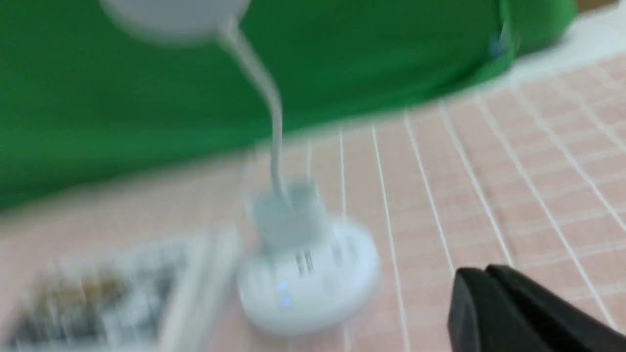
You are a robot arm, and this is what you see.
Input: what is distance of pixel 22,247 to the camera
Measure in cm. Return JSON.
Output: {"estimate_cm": 52.6}
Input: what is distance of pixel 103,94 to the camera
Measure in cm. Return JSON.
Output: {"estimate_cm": 50.8}
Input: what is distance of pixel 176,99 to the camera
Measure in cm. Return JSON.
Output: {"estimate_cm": 52.4}
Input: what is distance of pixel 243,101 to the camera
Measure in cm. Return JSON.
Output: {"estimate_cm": 53.6}
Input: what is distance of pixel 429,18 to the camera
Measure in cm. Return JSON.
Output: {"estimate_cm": 49.5}
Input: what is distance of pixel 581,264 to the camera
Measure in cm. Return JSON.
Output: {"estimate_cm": 30.4}
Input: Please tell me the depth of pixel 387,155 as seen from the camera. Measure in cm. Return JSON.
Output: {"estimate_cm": 45.7}
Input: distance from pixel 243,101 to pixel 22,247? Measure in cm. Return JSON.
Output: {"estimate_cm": 31.2}
